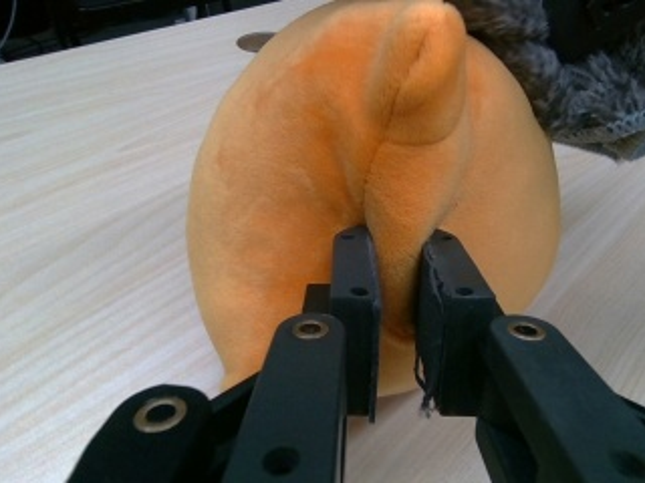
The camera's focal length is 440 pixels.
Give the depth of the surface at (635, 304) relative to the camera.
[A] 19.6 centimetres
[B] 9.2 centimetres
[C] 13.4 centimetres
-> A
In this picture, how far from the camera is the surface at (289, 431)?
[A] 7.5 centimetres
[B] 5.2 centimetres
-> B
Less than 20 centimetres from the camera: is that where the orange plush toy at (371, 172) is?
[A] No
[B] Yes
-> B
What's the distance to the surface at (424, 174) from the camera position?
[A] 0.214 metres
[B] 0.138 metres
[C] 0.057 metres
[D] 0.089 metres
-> D
